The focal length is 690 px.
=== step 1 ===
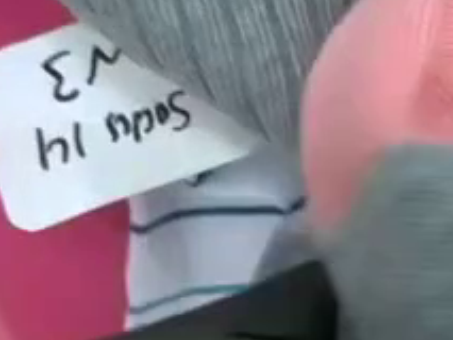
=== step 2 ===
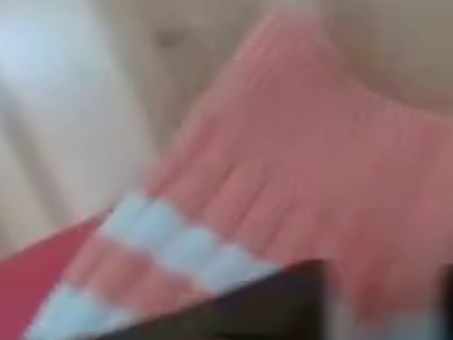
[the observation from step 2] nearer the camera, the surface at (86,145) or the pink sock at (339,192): the pink sock at (339,192)
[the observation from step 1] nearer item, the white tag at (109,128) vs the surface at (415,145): the surface at (415,145)
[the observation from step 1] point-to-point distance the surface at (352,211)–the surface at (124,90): 6.3 cm
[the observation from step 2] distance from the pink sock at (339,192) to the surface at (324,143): 1.0 cm
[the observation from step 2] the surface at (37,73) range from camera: 17.5 cm
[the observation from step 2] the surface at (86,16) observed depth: 16.2 cm
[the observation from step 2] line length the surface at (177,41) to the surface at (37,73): 4.1 cm
